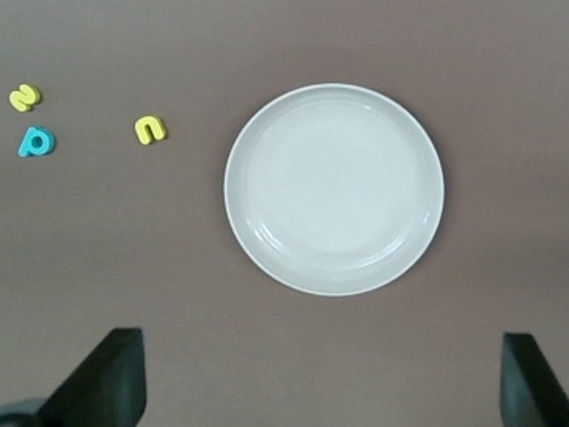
How far must I push the gripper forward so the fingertips line up with the plate @ (x=335, y=184)?
(A) 0.83 m (B) 0.40 m (C) 1.73 m (D) 0.19 m
=> (B)
